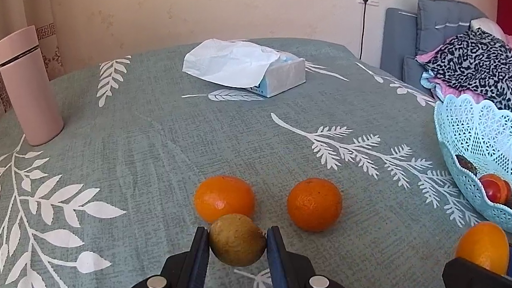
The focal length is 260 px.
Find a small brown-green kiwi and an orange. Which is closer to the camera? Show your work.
Small brown-green kiwi: pixel (236, 240), depth ≈ 11.3 cm
Orange: pixel (315, 199), depth ≈ 15.8 cm
Comparison: 11.3 < 15.8
Closer: small brown-green kiwi
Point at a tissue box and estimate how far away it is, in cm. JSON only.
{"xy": [285, 74], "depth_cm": 33.1}
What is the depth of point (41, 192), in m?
0.203
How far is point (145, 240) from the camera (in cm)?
17.1
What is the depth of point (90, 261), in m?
0.152
